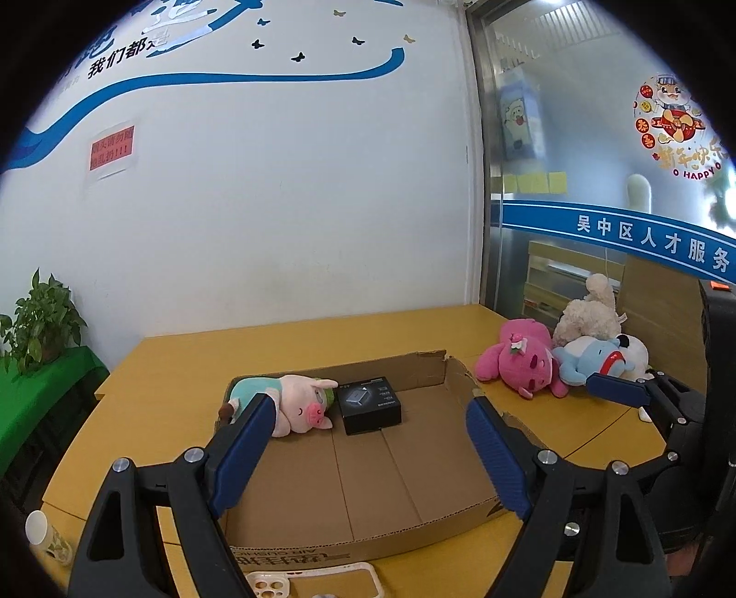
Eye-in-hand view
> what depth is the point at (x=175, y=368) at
Its depth is about 0.640 m.
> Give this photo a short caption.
Robot gripper above a toy-filled tabletop
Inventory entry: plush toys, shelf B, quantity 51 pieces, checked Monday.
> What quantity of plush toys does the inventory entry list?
The entry lists 51 pieces.
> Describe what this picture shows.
A robot's two dark gripper fingers reach over a yellow table holding a shallow cardboard box with a plush pig and a small black box in it, with more stuffed toys to the right.
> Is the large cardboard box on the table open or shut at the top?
Open at the top
